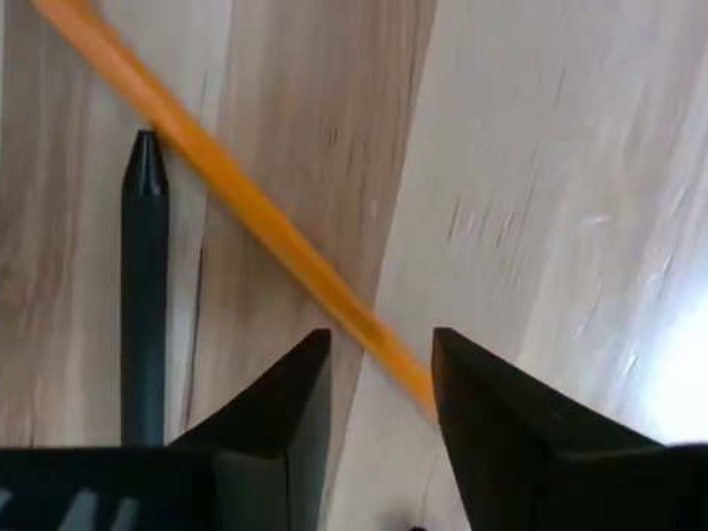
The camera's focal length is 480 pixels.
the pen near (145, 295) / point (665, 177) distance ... 0.135 m
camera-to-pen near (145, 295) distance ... 0.107 m
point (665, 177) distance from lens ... 0.128 m
